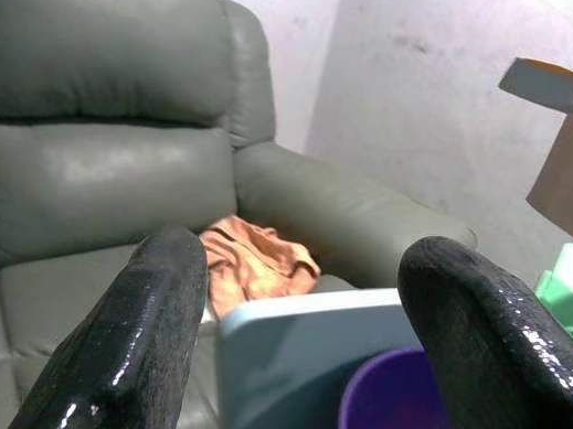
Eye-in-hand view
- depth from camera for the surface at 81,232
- roughly 82.6 centimeters
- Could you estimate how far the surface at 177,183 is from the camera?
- roughly 92.3 centimeters
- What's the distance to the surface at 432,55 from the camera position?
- roughly 124.1 centimeters
